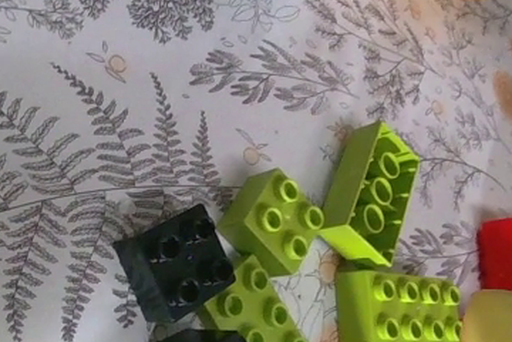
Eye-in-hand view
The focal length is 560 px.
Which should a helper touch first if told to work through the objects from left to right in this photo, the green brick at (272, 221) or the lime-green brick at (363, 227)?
the green brick
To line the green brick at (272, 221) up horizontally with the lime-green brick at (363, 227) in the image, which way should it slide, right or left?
right
